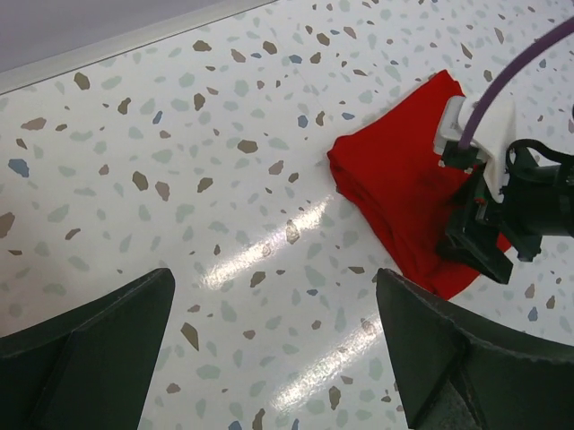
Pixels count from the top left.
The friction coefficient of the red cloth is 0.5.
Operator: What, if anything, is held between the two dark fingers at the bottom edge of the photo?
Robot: Nothing is held between the two dark fingers at the bottom edge.
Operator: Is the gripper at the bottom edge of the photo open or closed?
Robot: The gripper at the bottom edge is open.
Operator: Depth of the spot located at <278, 358> from the viewer, in centimeters? Roughly is fine.
Robot: 33 cm
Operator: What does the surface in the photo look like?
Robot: The surface is white with scattered grey and brown speckles, resembling terrazzo.
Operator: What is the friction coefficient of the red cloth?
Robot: The friction coefficient of the red cloth is 0.5.
